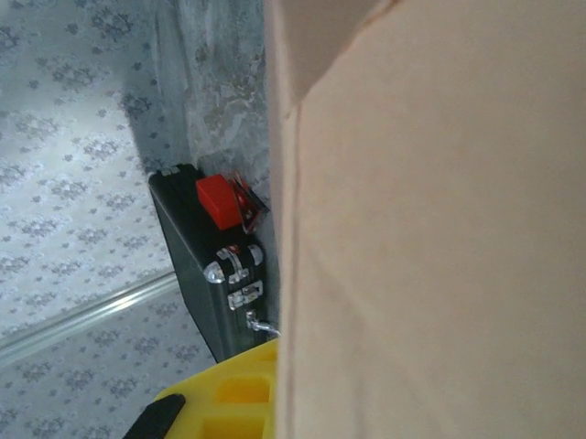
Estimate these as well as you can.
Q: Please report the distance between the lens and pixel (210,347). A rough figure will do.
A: Roughly 57 centimeters.
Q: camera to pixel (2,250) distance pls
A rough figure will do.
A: Roughly 57 centimeters.
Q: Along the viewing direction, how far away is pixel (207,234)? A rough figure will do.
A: Roughly 38 centimeters.
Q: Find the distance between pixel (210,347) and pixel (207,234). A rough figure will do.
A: Roughly 26 centimeters.
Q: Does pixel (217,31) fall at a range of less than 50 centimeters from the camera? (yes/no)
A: Yes.
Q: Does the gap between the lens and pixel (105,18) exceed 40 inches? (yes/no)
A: No.
